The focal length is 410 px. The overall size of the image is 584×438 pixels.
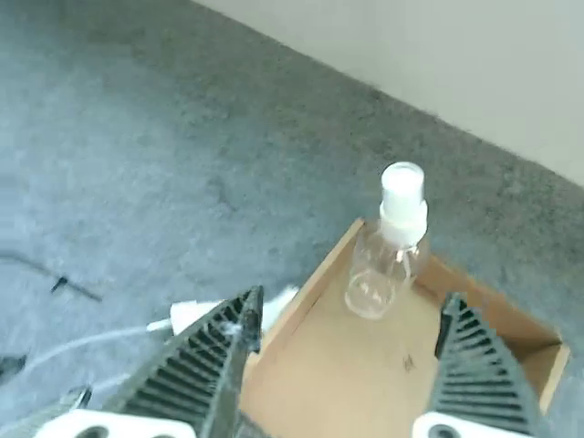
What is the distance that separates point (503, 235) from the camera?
1.094ft

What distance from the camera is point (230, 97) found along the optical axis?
0.40 metres

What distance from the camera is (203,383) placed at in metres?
0.09

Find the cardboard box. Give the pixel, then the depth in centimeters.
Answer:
(365, 374), 27.8 centimeters

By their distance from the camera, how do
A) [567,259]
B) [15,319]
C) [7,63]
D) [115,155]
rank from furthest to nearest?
1. [7,63]
2. [115,155]
3. [567,259]
4. [15,319]

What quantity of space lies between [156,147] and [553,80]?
32.7cm

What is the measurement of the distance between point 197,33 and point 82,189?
21.5 centimetres

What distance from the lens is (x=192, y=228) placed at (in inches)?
12.97

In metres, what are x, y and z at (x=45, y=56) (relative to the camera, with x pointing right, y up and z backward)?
(-0.265, 0.168, -0.423)

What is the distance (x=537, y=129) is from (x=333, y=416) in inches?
11.07

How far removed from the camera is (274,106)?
0.40m

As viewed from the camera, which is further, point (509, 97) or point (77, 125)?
point (77, 125)

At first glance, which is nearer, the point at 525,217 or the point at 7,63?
the point at 525,217

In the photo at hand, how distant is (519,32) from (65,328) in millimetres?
386

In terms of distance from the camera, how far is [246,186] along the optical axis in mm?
350

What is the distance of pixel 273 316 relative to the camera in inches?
10.91

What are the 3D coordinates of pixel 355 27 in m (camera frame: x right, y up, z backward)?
(0.048, 0.175, -0.377)

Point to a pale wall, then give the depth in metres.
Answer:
(474, 64), 0.336 metres

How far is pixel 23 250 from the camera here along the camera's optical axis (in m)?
0.32
